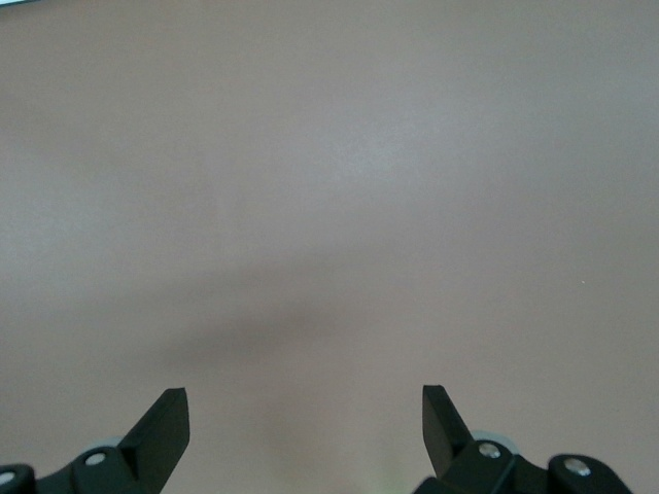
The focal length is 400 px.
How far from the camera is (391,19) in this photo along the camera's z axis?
1.977ft

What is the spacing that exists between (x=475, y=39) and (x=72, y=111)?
63.7cm

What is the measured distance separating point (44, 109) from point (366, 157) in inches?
20.15

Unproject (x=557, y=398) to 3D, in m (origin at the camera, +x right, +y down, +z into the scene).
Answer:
(0.388, 0.259, 0.680)

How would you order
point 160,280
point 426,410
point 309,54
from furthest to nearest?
1. point 160,280
2. point 309,54
3. point 426,410

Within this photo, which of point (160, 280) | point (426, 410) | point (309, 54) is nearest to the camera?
point (426, 410)

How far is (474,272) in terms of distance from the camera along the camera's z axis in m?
0.652

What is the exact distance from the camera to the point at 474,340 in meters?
0.667

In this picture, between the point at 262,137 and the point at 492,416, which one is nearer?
the point at 262,137

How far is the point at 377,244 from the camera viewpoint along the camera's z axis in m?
0.649

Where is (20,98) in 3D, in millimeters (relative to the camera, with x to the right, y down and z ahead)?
(-489, -236, 619)

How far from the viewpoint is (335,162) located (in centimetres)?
63.2

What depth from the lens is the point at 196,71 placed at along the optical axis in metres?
0.614

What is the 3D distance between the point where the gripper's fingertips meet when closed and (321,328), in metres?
0.508

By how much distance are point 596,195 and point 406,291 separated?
343mm

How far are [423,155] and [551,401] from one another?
47.5cm

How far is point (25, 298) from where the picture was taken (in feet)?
2.168

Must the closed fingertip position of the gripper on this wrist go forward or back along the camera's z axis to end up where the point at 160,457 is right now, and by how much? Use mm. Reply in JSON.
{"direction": "back", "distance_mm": 38}

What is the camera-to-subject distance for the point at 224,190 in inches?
25.13

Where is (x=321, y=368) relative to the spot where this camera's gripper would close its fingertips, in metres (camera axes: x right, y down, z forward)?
(-0.007, 0.144, 0.511)

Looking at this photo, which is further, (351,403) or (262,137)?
(351,403)

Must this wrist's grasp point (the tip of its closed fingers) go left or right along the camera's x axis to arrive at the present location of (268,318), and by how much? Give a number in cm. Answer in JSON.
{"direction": "left", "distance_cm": 9.6}

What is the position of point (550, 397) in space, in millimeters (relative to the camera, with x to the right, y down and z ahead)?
(376, 257, 680)

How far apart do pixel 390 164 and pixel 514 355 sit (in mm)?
384

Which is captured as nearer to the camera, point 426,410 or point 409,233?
point 426,410

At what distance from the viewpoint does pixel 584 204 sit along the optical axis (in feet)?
2.091

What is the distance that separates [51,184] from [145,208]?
0.155 meters
